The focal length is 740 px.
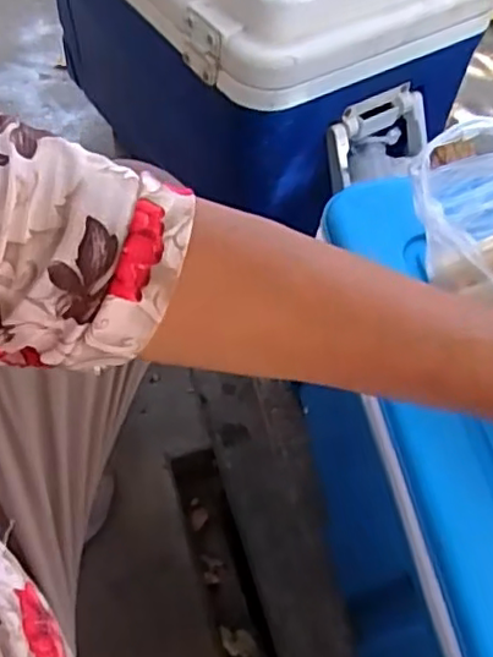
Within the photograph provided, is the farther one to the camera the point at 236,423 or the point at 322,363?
the point at 236,423

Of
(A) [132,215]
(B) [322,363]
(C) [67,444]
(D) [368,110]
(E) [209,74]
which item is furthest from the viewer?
(D) [368,110]

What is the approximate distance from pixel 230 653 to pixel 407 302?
66.0 cm

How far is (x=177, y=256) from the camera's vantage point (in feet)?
0.902

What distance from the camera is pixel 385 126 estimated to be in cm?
77.6

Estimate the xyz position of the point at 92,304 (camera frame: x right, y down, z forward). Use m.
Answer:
(-0.059, -0.010, 0.277)

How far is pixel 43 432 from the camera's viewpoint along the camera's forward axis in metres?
0.498

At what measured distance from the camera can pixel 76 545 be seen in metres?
0.499

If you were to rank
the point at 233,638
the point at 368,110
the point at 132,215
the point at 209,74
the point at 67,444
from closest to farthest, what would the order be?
the point at 132,215 < the point at 67,444 < the point at 209,74 < the point at 368,110 < the point at 233,638

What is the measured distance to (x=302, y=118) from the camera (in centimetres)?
69.5

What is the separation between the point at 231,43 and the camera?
2.082ft

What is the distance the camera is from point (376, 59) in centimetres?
69.1

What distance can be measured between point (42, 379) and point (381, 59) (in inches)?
17.45

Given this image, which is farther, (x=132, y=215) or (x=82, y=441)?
(x=82, y=441)

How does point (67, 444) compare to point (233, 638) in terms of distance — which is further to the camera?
point (233, 638)

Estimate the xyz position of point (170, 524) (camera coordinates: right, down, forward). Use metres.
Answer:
(-0.093, 0.228, 0.908)

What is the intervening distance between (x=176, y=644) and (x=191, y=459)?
207 mm

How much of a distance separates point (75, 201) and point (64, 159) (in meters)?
0.018

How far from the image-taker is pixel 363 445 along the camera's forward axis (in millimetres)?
777

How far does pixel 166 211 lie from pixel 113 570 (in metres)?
0.679

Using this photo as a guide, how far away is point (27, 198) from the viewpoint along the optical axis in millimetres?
259

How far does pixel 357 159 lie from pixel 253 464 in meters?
0.360

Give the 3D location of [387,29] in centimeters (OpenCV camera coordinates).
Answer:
(13.1, -27.9, 67.3)
